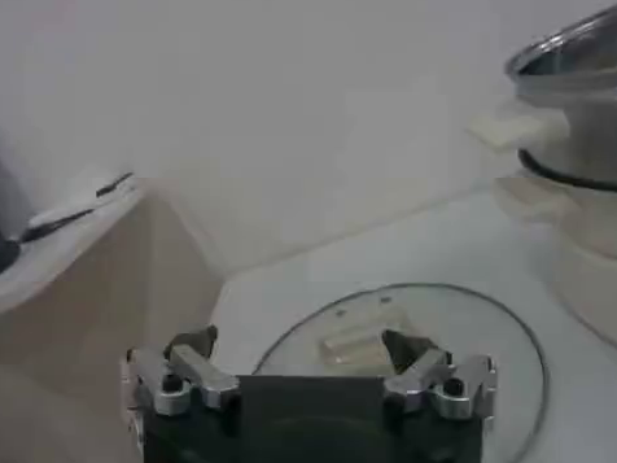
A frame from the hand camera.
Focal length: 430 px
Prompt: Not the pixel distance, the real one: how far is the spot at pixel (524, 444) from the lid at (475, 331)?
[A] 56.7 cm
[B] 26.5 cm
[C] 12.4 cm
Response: C

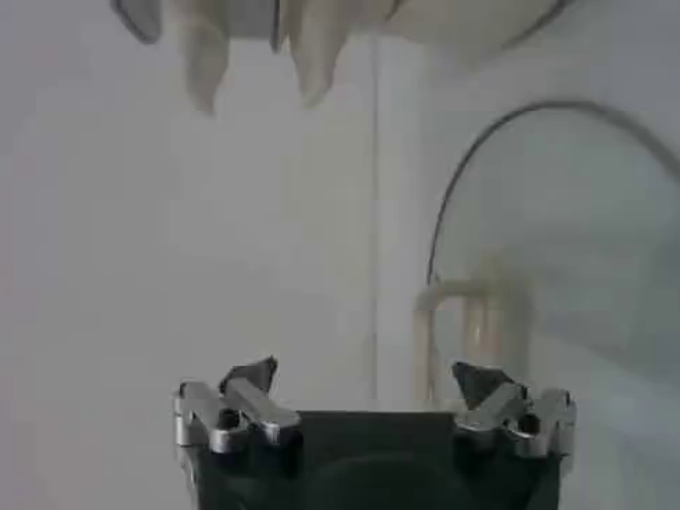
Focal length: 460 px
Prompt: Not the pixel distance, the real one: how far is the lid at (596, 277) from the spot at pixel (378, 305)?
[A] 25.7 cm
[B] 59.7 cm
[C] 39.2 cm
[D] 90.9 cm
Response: C

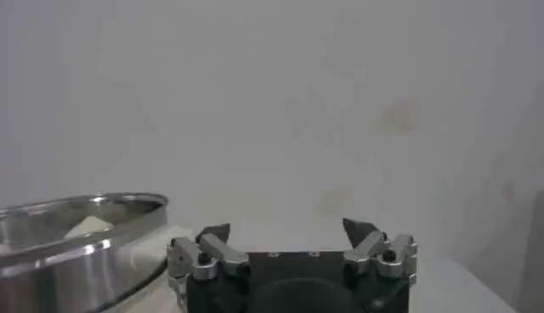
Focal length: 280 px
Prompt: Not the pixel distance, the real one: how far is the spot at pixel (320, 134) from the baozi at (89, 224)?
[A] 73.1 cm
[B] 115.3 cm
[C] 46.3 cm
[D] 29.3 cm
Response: C

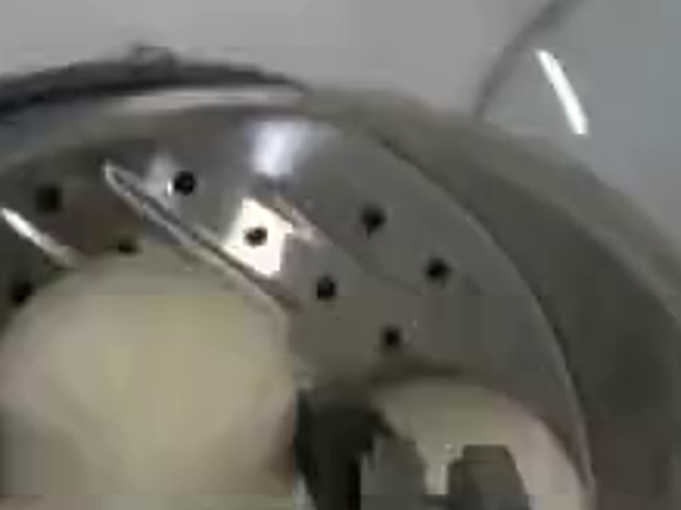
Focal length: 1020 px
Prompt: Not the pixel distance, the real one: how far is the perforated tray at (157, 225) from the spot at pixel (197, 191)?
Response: 1.3 cm

